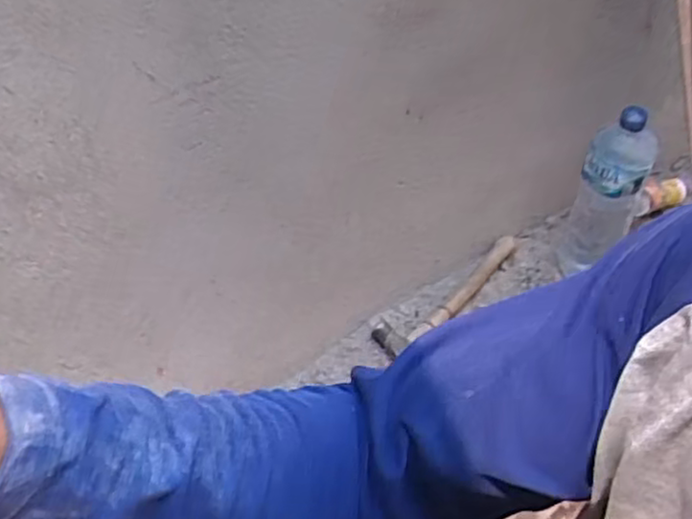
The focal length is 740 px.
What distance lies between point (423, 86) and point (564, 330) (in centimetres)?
60.5

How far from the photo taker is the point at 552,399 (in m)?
0.293

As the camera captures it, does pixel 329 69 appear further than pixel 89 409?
Yes

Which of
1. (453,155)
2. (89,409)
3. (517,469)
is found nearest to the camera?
(89,409)

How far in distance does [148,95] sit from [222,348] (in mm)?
374

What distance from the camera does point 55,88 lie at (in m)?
0.575

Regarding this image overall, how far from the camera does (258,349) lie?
0.974m

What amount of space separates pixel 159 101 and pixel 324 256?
34.9 centimetres

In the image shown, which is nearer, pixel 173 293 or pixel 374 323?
pixel 173 293

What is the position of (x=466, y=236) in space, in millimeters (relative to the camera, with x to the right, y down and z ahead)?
(181, -35, 1113)

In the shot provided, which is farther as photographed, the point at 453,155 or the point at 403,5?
the point at 453,155

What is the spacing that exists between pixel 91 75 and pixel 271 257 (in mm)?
351

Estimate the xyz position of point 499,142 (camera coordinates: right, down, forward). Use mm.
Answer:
(212, -162, 1017)

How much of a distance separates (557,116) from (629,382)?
86.0 cm

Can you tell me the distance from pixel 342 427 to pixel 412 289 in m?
0.788

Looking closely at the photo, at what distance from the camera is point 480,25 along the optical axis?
85.2cm

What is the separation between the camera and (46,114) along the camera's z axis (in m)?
0.583

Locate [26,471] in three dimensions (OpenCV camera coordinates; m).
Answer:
(-0.090, 0.059, 0.207)

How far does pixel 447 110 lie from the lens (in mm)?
908

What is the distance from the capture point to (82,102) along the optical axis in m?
0.601

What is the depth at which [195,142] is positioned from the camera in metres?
0.719

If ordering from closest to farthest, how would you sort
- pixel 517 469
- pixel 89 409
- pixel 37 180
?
pixel 89 409 < pixel 517 469 < pixel 37 180

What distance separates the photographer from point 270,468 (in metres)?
0.299
